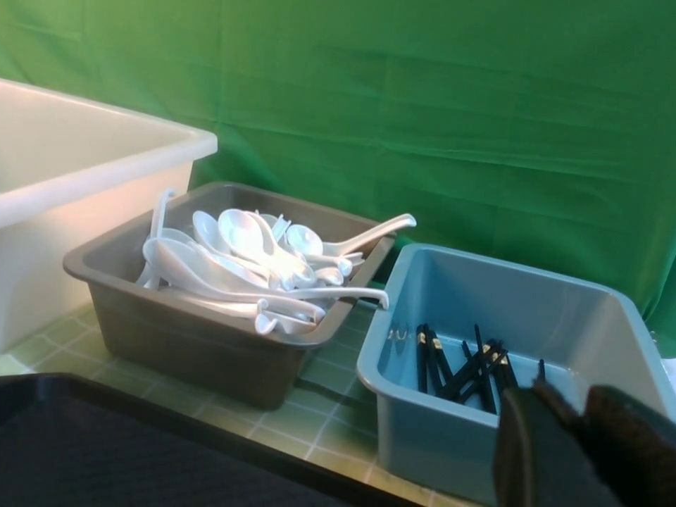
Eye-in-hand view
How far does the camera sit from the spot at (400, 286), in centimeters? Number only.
51.5
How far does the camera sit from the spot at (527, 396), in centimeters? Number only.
11.4
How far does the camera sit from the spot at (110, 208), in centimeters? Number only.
53.5
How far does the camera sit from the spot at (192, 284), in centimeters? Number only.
50.7
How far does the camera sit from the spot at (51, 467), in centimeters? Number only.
38.6
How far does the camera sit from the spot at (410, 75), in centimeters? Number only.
61.5
